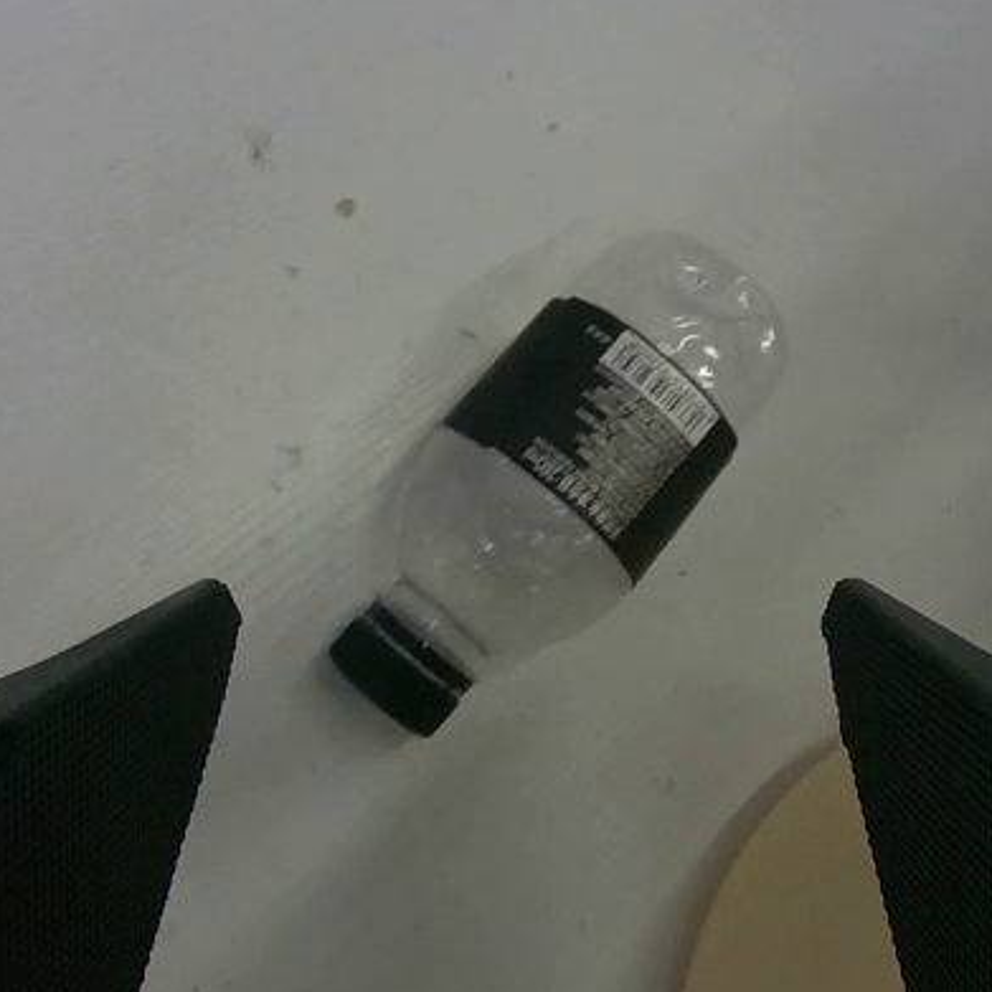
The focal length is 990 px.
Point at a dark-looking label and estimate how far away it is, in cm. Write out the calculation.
Location: (592, 412)
Opposite edges: (508, 350), (694, 503)
Span in pixels = √((694 − 508)² + (503 − 350)²) = 241 px
Actual span ≈ 5.6 cm
Depth = focal length × actual span ÷ span in pixels = 990 × 5.6 ÷ 241 = 23.0 cm
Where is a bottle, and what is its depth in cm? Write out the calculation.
Location: (564, 470)
Opposite edges: (367, 697), (741, 272)
Span in pixels = √((741 − 367)² + (697 − 272)²) = 566 px
Actual span ≈ 13.2 cm
Depth = focal length × actual span ÷ span in pixels = 990 × 13.2 ÷ 566 = 23.1 cm
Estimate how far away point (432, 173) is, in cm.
27.8
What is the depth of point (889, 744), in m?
0.12
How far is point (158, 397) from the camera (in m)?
0.24
